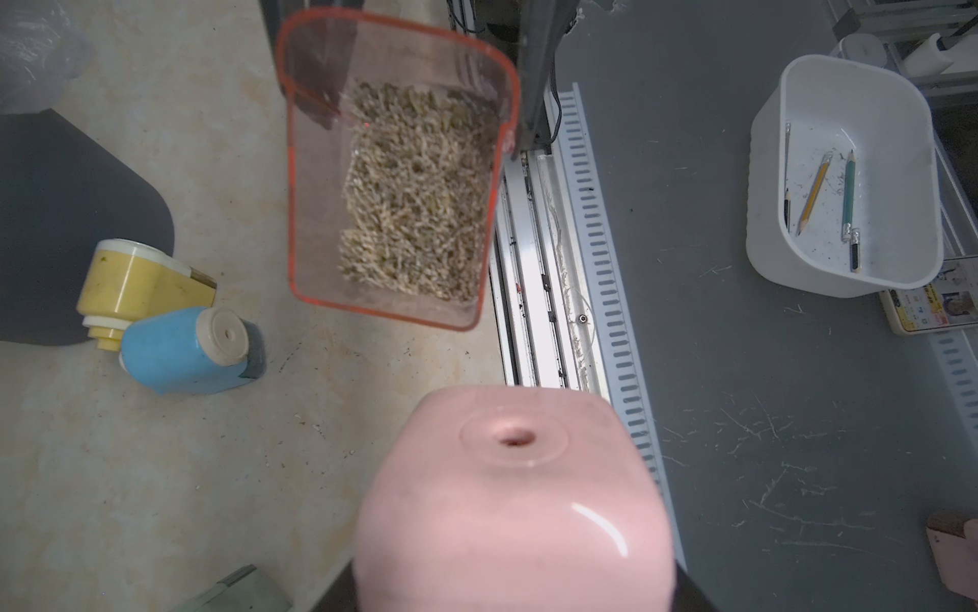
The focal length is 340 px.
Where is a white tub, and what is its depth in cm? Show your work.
Pixel: (850, 105)
Edges: (843, 297), (851, 61)
Apparent span = √((851 - 843)² + (297 - 61)²) = 236 px
True span ≈ 26.6 cm
Depth = focal length × true span / apparent span = 340 × 26.6 / 236 = 38.3 cm
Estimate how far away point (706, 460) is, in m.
0.354
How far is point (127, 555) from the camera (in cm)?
33.0
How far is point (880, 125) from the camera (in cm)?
40.7
